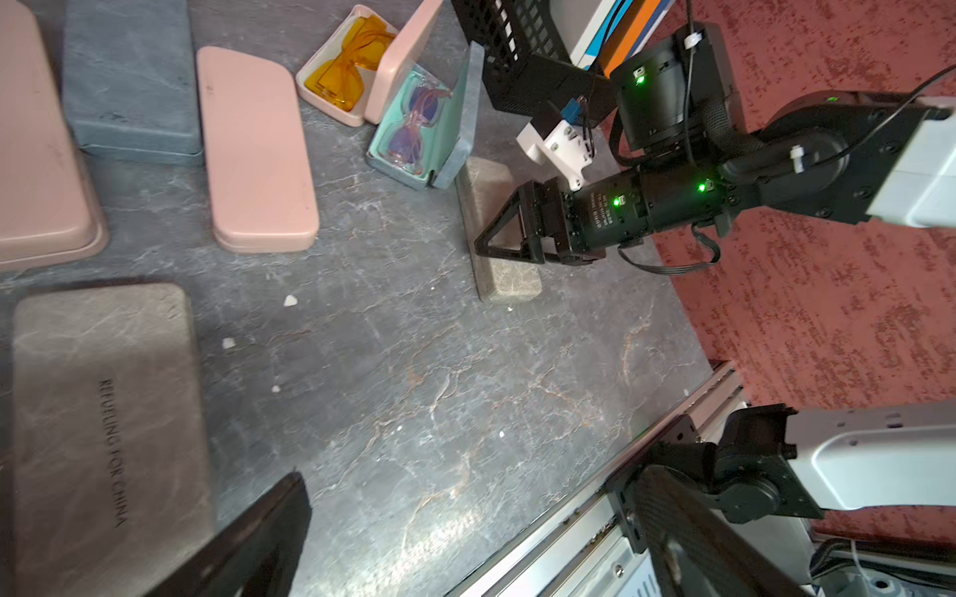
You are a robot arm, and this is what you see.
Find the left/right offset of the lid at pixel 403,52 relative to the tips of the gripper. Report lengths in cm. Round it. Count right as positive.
-6
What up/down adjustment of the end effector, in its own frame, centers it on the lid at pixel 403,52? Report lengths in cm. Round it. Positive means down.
-13
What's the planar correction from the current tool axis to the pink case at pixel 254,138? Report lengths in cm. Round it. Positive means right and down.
(-17, -7)
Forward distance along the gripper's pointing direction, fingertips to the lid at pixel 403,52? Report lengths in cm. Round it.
30
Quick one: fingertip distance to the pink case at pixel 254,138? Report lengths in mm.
291
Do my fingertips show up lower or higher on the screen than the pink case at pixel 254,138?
lower
